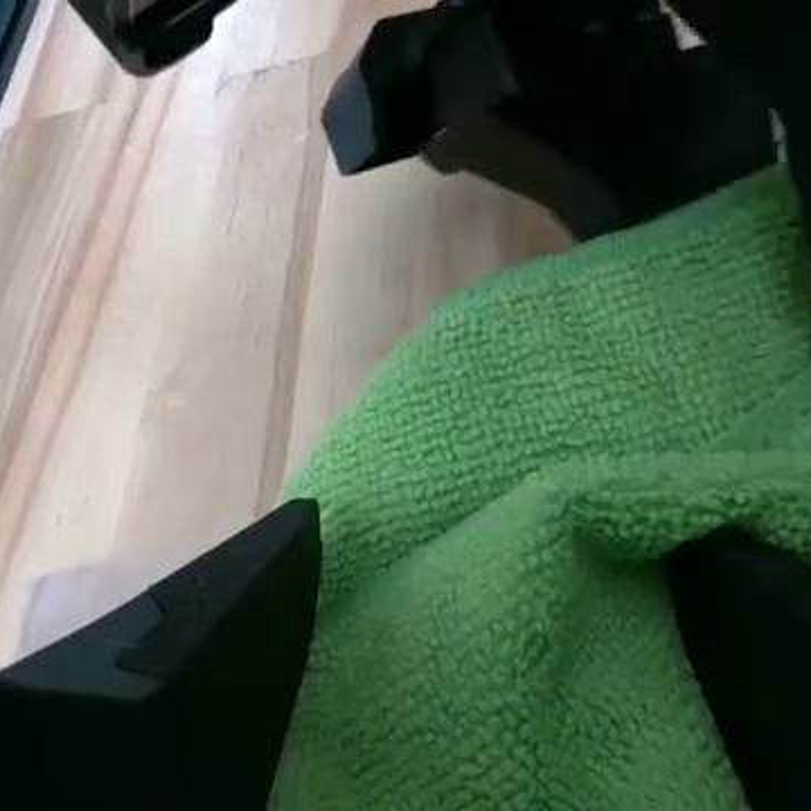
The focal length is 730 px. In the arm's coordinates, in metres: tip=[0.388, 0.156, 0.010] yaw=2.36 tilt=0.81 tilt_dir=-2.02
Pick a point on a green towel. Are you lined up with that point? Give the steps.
Green towel: pixel (541, 451)
Where the gripper would land, going straight down: (498, 532)
Error right in the image ≈ 0.008 m
Error up in the image ≈ 0.012 m
Image right, in the arm's axes = (cos(yaw), sin(yaw)) = (cos(2.36), sin(2.36)) = (-0.710, 0.704)
Image up, in the arm's axes = (-sin(yaw), cos(yaw)) = (-0.704, -0.710)
Move = error right · image right + error up · image up = 0.008 · (-0.710, 0.704) + 0.012 · (-0.704, -0.710) = (-0.014, -0.003) m
Goal = tip + move = (0.388, 0.156) + (-0.014, -0.003) = (0.374, 0.153) m
Distance to move = √((-0.014)² + (-0.003)²) = 0.014 m
Lined up (within 0.02 m)? 0.014 < 0.02, so yes
